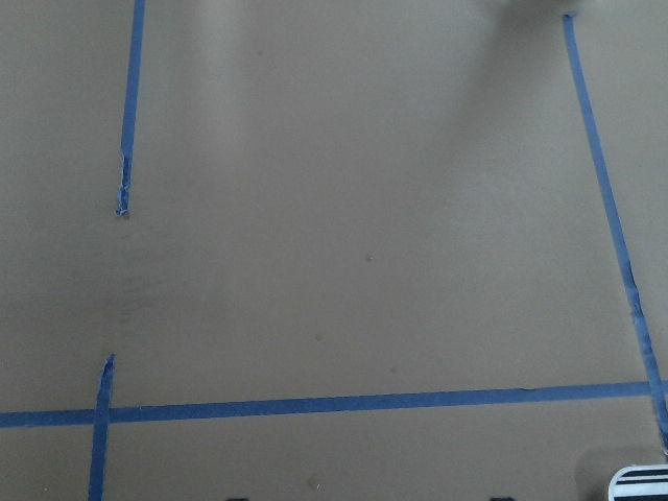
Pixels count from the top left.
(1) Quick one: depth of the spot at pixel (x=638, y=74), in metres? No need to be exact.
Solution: ~0.45 metres.
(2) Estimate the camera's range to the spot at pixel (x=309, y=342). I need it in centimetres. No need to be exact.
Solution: ~36 centimetres.
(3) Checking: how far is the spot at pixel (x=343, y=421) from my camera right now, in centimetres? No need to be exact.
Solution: ~34 centimetres.
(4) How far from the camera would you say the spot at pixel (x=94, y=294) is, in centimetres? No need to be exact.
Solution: ~36 centimetres.
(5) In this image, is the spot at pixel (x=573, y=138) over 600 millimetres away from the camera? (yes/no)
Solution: No.
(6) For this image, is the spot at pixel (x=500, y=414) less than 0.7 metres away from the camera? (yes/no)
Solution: Yes.
